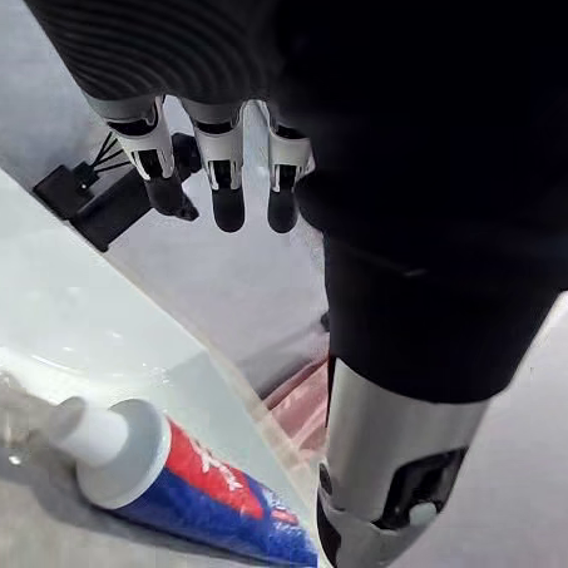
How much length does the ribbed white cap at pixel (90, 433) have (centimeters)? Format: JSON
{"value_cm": 2.2}
